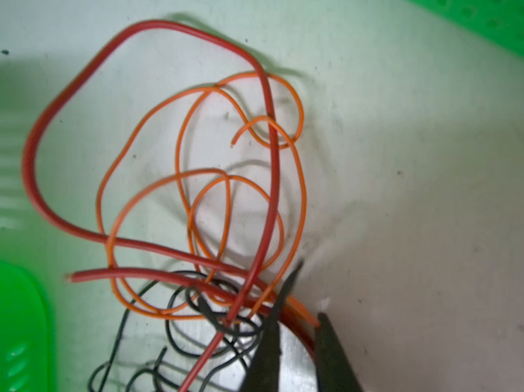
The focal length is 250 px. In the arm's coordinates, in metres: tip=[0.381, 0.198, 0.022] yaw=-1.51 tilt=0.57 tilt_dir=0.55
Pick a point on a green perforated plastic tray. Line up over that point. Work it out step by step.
Green perforated plastic tray: pixel (2, 355)
Spot straight below the gripper: (295, 320)
Error right in the picture ≈ -0.129 m
Error up in the picture ≈ -0.020 m
Picture right, in the arm's axes = (cos(yaw), sin(yaw)) = (cos(-1.51), sin(-1.51)) = (0.061, -0.998)
Picture up, in the arm's axes = (-sin(yaw), cos(yaw)) = (0.998, 0.061)
Move = error right · picture right + error up · picture up = -0.129 · (0.061, -0.998) + (-0.020) · (0.998, 0.061) = (-0.028, 0.128) m
Target = tip + move = (0.381, 0.198) + (-0.028, 0.128) = (0.353, 0.326) m
Distance to move = √((-0.028)² + 0.128²) = 0.131 m
Lined up before the move (within 0.02 m)? 0.131 ≥ 0.02, so no
